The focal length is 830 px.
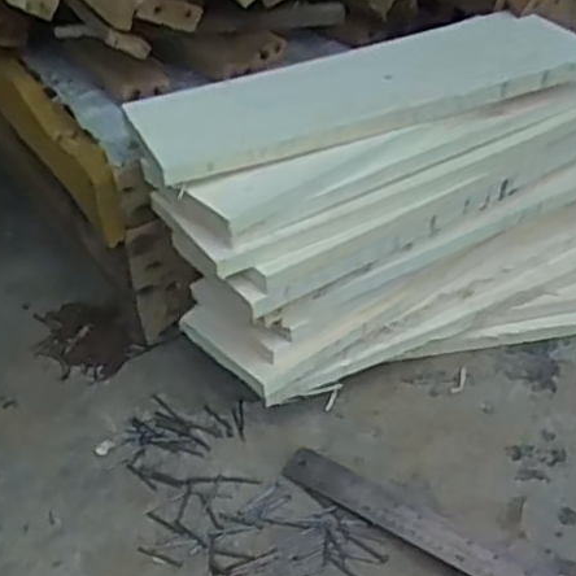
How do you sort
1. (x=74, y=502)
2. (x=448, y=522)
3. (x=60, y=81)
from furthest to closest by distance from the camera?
(x=60, y=81)
(x=74, y=502)
(x=448, y=522)

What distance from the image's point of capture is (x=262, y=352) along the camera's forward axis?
0.815m

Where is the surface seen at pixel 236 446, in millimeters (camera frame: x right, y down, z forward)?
(-54, 167, 868)

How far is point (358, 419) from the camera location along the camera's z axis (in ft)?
2.884

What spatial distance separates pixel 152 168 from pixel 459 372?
39.9 cm

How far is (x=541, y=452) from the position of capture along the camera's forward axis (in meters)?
0.837

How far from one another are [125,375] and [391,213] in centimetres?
36.5

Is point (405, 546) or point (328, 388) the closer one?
point (405, 546)

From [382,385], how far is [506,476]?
166mm

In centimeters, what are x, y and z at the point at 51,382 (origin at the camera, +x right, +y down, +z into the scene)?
(-28.1, 11.2, 96.7)

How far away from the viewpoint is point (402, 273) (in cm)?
84.4

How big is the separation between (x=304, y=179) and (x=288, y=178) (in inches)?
0.55

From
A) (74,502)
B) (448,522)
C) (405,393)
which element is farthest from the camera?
(405,393)

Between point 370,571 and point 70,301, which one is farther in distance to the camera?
point 70,301

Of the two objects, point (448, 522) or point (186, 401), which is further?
point (186, 401)

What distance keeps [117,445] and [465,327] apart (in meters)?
0.396

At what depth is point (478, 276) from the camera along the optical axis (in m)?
0.907

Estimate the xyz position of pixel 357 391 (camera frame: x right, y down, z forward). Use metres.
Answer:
(0.074, 0.112, 0.905)

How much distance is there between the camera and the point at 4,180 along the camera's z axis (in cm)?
133.0

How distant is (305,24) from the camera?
1052 millimetres

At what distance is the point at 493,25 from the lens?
87.6 centimetres

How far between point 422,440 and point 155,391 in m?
0.301

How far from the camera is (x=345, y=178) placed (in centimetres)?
76.4
